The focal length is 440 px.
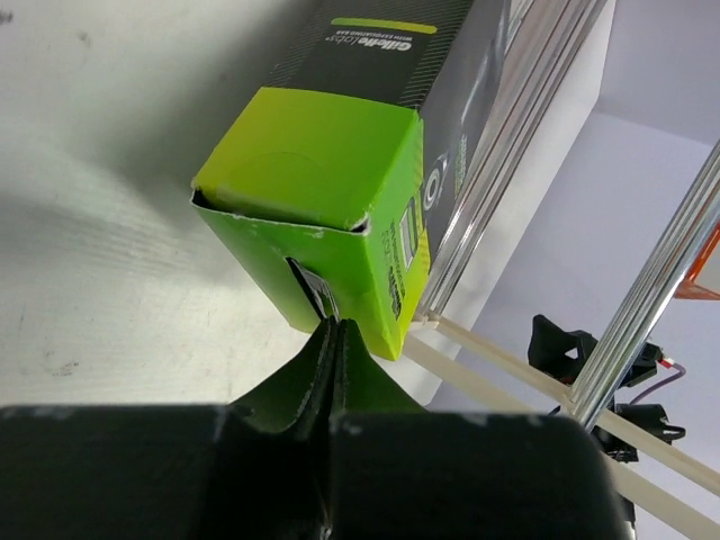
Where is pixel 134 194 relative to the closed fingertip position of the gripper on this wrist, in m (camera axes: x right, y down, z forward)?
(-0.079, -0.048, 0.016)

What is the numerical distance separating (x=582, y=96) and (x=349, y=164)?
0.767 meters

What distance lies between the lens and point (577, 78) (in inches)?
25.73

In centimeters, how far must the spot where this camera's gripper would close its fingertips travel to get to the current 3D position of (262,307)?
13.0

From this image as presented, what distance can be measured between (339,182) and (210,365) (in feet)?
0.561

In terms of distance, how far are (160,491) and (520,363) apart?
47.6cm

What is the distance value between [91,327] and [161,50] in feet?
0.359

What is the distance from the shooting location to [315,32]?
0.544ft

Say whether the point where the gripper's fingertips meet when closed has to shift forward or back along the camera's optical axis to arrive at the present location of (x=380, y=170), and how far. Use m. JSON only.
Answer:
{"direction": "back", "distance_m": 0.026}

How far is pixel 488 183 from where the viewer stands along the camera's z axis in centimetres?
46.3

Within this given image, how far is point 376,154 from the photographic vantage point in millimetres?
126

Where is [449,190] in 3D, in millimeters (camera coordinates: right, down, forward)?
(42, -39, 202)

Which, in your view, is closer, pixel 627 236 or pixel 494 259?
pixel 494 259

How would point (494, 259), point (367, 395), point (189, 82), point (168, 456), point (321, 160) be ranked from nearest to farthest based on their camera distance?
point (168, 456) < point (367, 395) < point (321, 160) < point (189, 82) < point (494, 259)

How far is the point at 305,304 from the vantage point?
0.163 metres

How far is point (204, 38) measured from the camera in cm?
15.8

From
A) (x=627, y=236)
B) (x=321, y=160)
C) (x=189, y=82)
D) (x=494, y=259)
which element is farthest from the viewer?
(x=627, y=236)

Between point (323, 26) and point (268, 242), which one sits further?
point (323, 26)

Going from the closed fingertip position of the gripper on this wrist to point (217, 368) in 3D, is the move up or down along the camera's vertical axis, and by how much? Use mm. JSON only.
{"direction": "down", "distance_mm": 38}

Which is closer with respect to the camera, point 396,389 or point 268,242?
point 396,389

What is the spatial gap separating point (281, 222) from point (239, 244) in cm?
2.4

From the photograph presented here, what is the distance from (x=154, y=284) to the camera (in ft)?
0.633

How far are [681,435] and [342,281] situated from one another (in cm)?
63.2

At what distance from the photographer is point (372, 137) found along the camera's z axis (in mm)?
130

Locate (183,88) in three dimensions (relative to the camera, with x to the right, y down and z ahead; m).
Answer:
(-0.064, -0.069, 0.161)

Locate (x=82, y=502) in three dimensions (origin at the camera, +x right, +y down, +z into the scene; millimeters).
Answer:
(-18, 15, 29)

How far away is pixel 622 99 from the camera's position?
2.730 feet
